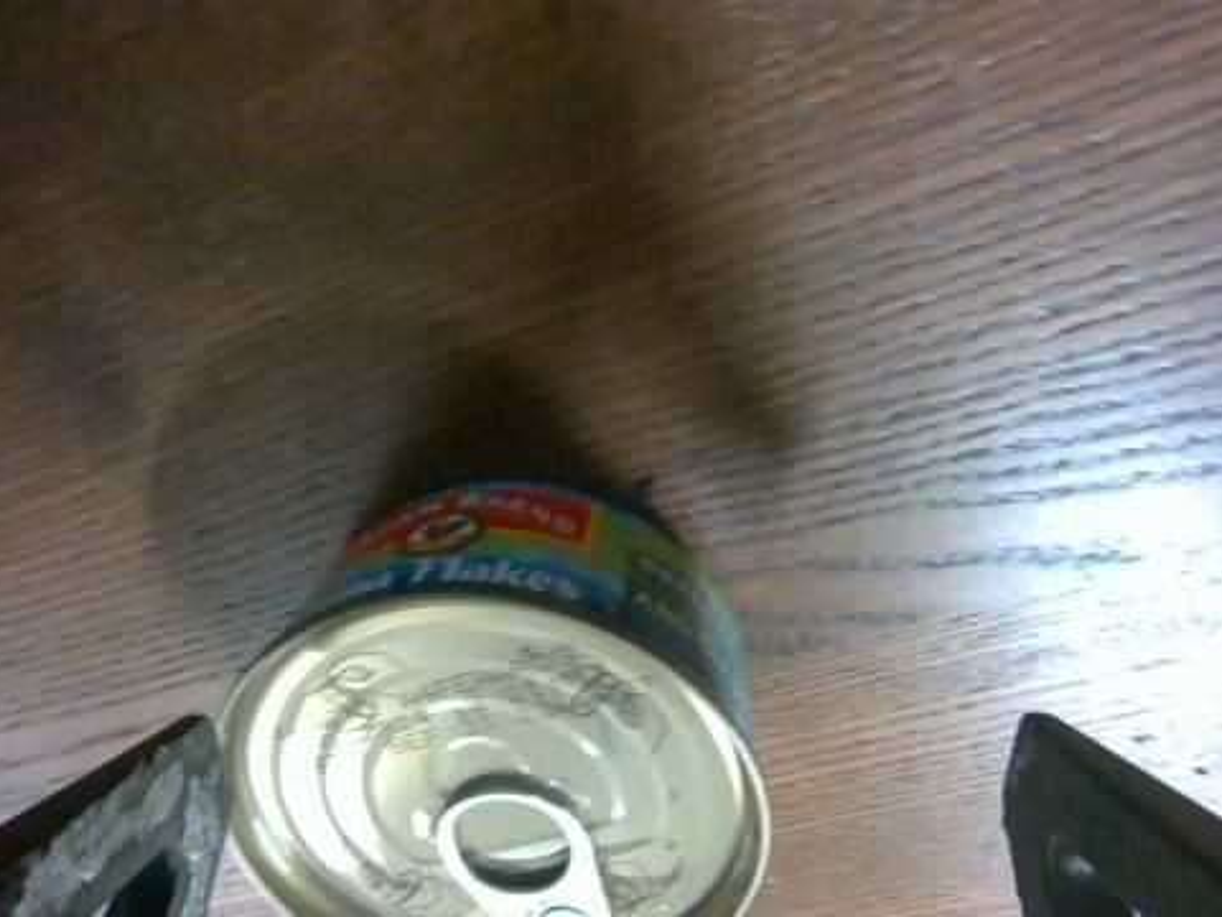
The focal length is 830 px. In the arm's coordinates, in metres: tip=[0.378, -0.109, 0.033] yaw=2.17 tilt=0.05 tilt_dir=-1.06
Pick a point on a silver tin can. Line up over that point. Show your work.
Silver tin can: pixel (515, 653)
Spot straight below the gripper: (626, 708)
Gap right in the image: about -0.014 m
Gap up in the image: about 0.007 m
Image right, in the arm's axes = (cos(yaw), sin(yaw)) = (cos(2.17), sin(2.17)) = (-0.564, 0.826)
Image up, in the arm's axes = (-sin(yaw), cos(yaw)) = (-0.826, -0.564)
Move = gap right * image right + gap up * image up = -0.014 * (-0.564, 0.826) + 0.007 * (-0.826, -0.564) = (0.002, -0.016) m
Goal = tip + move = (0.378, -0.109) + (0.002, -0.016) = (0.380, -0.125) m
Length of the move = sqrt(0.002^2 + (-0.016)^2) = 0.016 m
Lined up before the move (within 0.02 m)? 0.016 < 0.02, so yes
